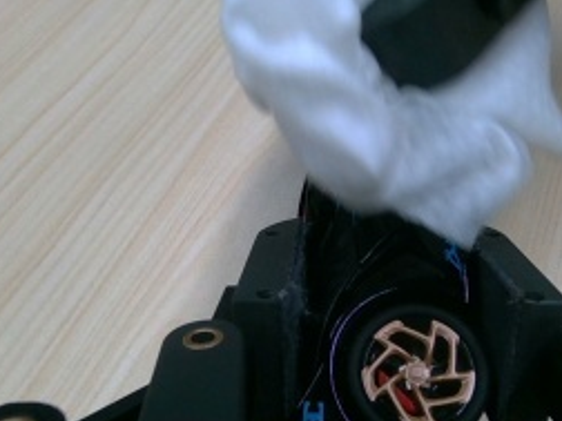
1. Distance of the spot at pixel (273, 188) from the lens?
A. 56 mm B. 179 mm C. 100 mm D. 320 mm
B.
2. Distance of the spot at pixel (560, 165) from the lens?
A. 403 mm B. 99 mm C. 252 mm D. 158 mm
D.
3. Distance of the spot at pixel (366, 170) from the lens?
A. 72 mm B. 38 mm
A.
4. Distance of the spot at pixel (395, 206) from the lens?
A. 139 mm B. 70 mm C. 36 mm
B.
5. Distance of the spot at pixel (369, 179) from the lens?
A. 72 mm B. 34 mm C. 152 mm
A.
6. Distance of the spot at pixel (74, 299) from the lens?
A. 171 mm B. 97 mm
A.
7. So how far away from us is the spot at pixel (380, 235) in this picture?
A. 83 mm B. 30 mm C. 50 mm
A.
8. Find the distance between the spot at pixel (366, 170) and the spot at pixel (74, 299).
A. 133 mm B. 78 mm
A.
